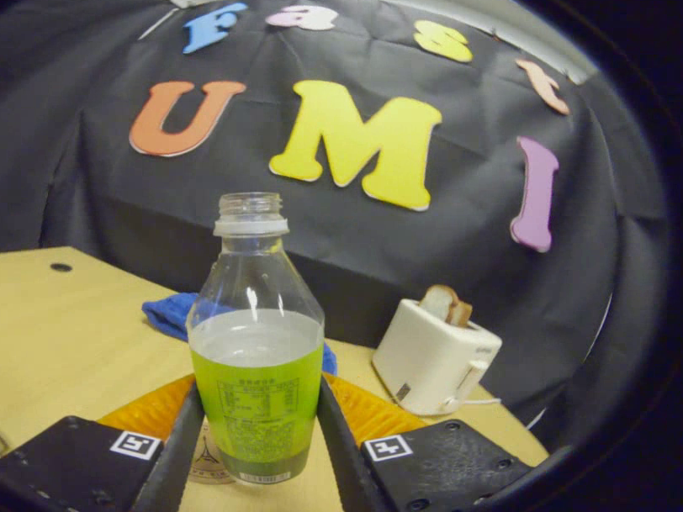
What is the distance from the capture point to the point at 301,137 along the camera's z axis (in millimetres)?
555

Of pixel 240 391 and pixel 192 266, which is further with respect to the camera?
pixel 192 266

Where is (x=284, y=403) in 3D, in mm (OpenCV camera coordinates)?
(-18, 66, 90)

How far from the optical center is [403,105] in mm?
559

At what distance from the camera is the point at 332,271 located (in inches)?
21.62

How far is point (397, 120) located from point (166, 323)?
2.192 ft

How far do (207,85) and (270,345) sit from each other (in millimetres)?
830

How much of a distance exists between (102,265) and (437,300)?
796 mm

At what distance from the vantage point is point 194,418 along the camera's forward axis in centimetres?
8.3

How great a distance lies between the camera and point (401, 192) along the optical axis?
550 mm

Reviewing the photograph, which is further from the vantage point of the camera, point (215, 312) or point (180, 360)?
point (180, 360)

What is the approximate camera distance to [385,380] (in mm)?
424

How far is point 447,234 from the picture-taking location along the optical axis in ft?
1.791

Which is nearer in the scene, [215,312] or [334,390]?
[215,312]

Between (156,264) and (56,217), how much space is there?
53.8 cm

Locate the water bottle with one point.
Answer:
(255, 343)

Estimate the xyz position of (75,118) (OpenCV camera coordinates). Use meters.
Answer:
(-0.899, -0.601, 0.472)

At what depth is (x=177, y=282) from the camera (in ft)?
1.818
